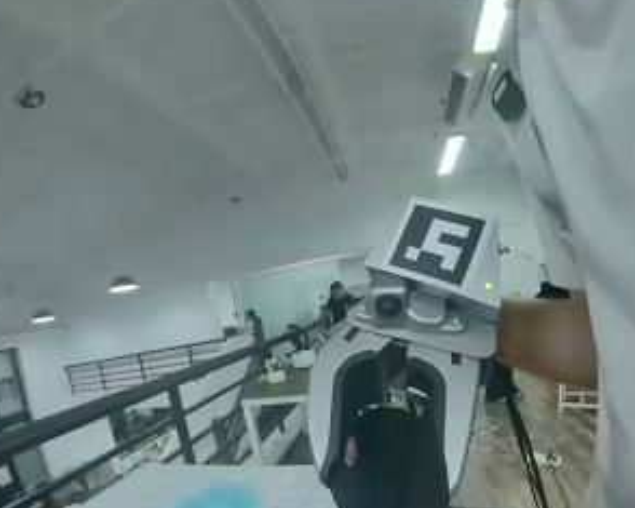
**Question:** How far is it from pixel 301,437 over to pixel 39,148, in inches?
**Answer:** Roughly 169.5 inches.

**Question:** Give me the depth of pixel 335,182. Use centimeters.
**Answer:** It's 610.6 centimeters away.

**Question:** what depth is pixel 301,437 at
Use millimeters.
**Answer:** Depth: 2946 millimeters.

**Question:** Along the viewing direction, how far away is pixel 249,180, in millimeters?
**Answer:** Estimated at 5549 millimeters.

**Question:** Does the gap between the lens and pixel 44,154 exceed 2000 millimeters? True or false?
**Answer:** True

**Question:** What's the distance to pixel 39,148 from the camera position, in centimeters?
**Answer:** Maybe 302.1 centimeters.

